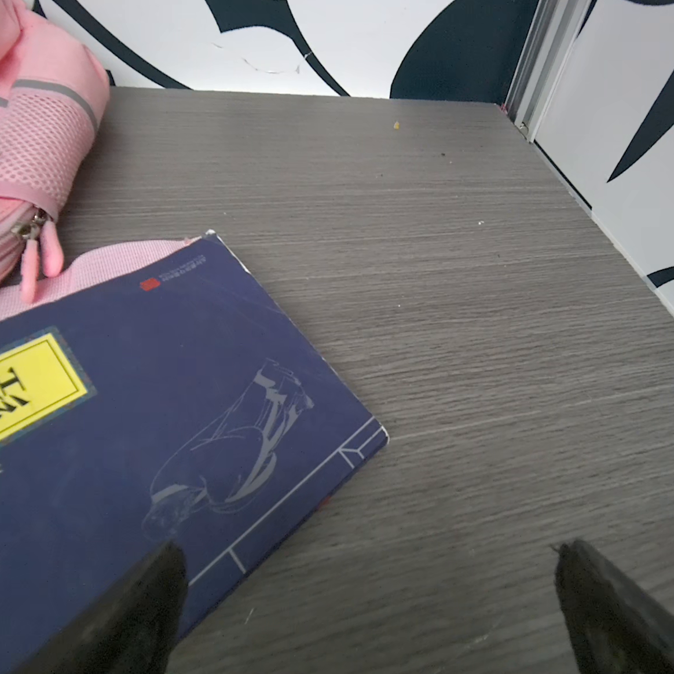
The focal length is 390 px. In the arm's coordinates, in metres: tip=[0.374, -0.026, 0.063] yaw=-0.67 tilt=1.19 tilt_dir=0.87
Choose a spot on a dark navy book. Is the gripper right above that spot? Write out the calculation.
Dark navy book: pixel (139, 416)
Spot straight below the gripper: (386, 601)
Offset right in the image ≈ -0.091 m
Offset up in the image ≈ 0.046 m
Image right, in the arm's axes = (cos(yaw), sin(yaw)) = (cos(-0.67), sin(-0.67)) = (0.784, -0.621)
Image up, in the arm's axes = (-sin(yaw), cos(yaw)) = (0.621, 0.784)
Move = offset right · image right + offset up · image up = -0.091 · (0.784, -0.621) + 0.046 · (0.621, 0.784) = (-0.043, 0.093) m
Goal = tip + move = (0.374, -0.026) + (-0.043, 0.093) = (0.331, 0.067) m
Distance to move = √((-0.043)² + 0.093²) = 0.102 m
Lined up (within 0.02 m)? 0.102 ≥ 0.02, so no
